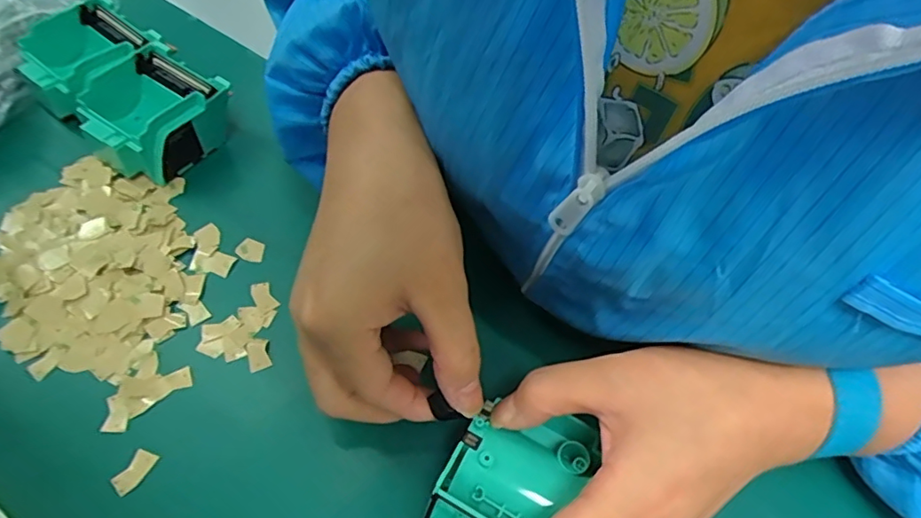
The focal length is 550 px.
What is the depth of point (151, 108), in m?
0.342
